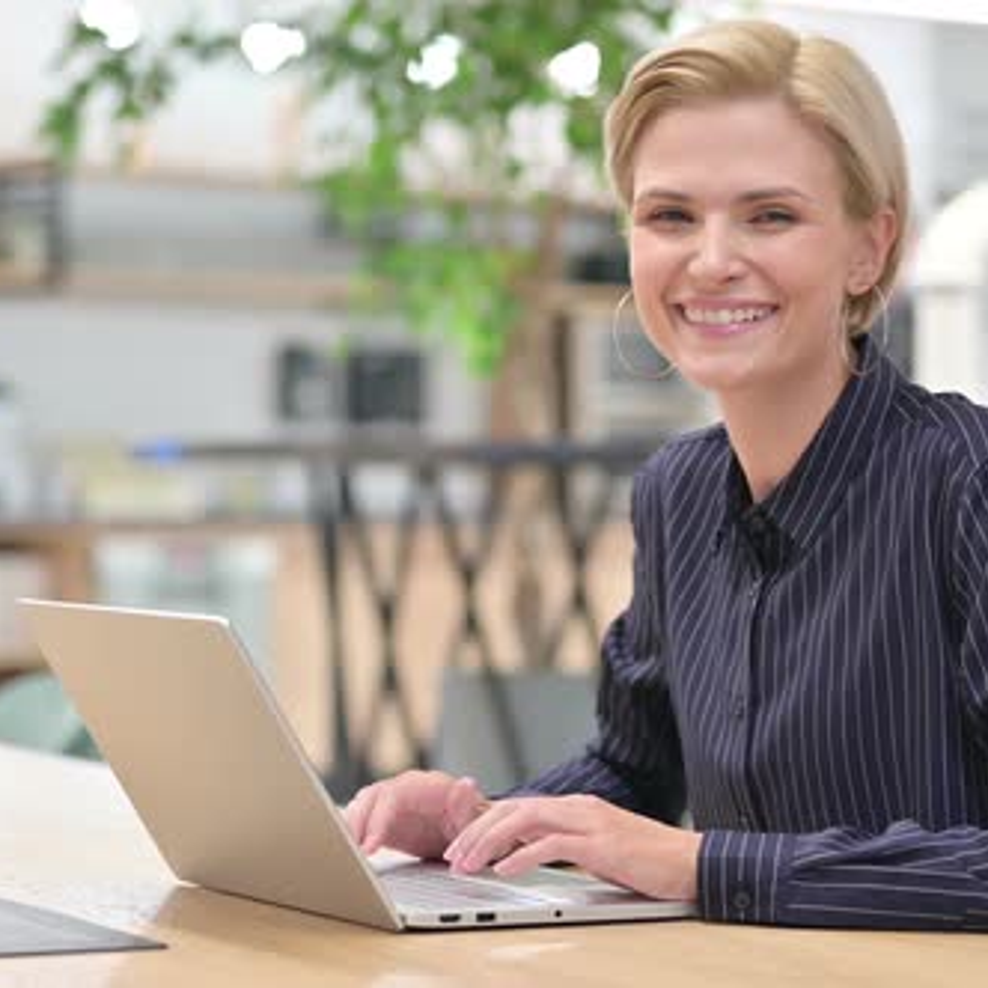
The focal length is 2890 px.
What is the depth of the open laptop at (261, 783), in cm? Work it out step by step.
Endpoints: (22, 606), (690, 913)
Real span ≈ 41.3 cm
Span in pixels = √((690 − 22)² + (913 − 606)²) = 735 px
Depth = focal length × real span ÷ span in pixels = 2890 × 41.3 ÷ 735 = 162.4 cm
